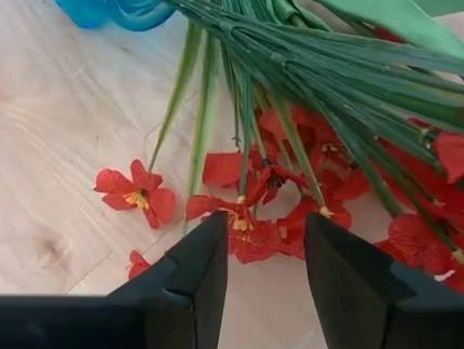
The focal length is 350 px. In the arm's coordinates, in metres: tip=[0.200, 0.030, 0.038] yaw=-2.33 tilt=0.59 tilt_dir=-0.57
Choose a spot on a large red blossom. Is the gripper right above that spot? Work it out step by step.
Large red blossom: pixel (132, 193)
Where the gripper would land: (270, 228)
Offset right in the picture ≈ -0.063 m
Offset up in the picture ≈ 0.016 m
Picture right, in the arm's axes = (cos(yaw), sin(yaw)) = (cos(-2.33), sin(-2.33)) = (-0.688, -0.725)
Picture up, in the arm's axes = (-sin(yaw), cos(yaw)) = (0.725, -0.688)
Move = offset right × picture right + offset up × picture up = -0.063 × (-0.688, -0.725) + 0.016 × (0.725, -0.688) = (0.055, 0.035) m
Goal = tip + move = (0.200, 0.030) + (0.055, 0.035) = (0.255, 0.065) m
Distance to move = √(0.055² + 0.035²) = 0.065 m
Lined up (within 0.02 m)? 0.065 ≥ 0.02, so no
